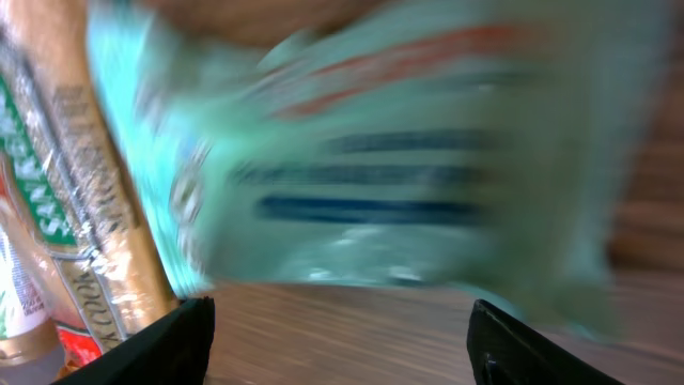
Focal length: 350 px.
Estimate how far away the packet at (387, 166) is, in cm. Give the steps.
True span ≈ 14.5 cm
Endpoints: (128, 166), (622, 166)
Span in pixels = 622 − 128 = 494 px
Depth = focal length × true span / span in pixels = 350 × 14.5 / 494 = 10.3 cm
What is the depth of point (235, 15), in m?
0.095
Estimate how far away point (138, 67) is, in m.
0.105
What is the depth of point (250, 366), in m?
0.182
